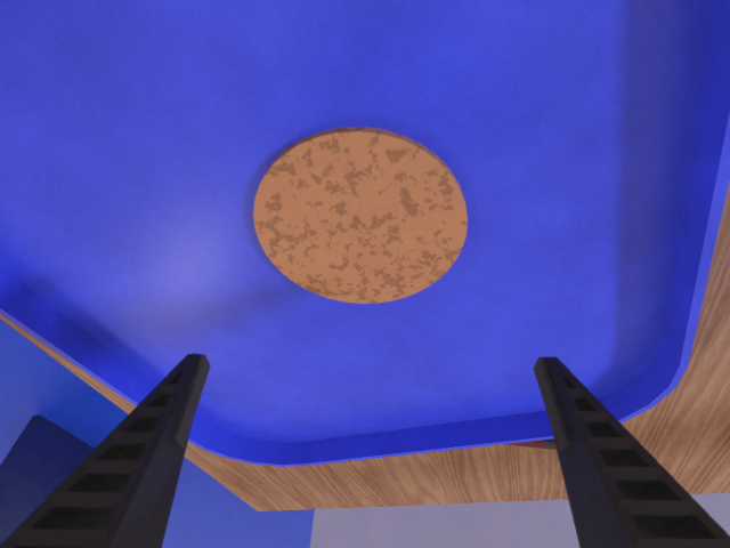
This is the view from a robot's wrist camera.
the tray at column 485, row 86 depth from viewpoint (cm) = 13.9
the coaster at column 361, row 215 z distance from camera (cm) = 17.3
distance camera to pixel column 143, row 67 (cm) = 14.1
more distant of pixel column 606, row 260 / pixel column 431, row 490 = pixel column 431, row 490
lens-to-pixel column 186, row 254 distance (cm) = 19.9
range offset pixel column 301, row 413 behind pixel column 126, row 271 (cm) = 9.2
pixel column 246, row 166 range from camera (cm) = 16.4
